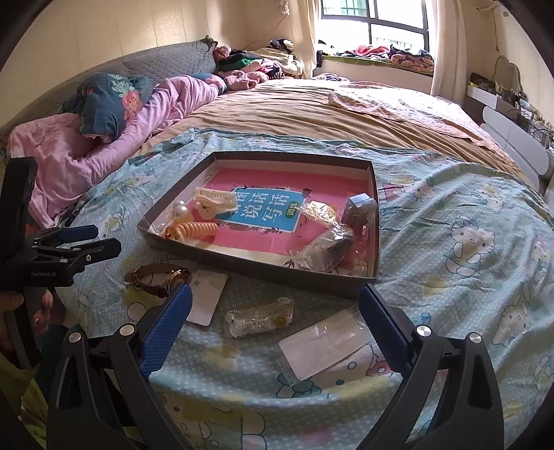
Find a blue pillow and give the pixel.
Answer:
(104, 100)

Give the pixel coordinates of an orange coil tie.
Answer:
(197,229)

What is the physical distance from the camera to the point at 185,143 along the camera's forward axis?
1.903 feet

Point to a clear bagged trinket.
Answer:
(260, 317)

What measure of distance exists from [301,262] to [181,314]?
13.1 cm

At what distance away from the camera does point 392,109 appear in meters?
0.65

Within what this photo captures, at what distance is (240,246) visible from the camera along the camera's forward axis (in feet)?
0.86

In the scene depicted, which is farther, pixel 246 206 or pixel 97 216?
pixel 97 216

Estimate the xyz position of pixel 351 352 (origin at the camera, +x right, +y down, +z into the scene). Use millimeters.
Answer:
(64, 105, 149)

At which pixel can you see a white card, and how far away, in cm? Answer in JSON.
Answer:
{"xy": [208, 298], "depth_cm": 20.4}

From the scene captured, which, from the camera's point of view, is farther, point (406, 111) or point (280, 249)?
point (406, 111)

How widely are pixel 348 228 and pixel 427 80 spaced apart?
2.83m

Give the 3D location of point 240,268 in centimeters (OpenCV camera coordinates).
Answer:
(-3.5, 4.2, 21.7)

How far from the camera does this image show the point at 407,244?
22.8cm

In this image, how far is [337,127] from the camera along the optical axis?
21.21 inches

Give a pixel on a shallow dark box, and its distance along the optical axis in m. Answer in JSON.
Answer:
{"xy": [263, 273], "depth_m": 0.210}

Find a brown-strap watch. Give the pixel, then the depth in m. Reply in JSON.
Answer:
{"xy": [156, 277], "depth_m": 0.237}

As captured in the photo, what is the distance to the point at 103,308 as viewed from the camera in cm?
20.6

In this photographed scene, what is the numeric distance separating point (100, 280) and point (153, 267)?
4.48 inches

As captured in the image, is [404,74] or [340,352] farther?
[404,74]

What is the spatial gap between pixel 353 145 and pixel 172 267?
43.1cm

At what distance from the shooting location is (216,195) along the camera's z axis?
0.30 metres

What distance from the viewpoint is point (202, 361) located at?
0.517 feet
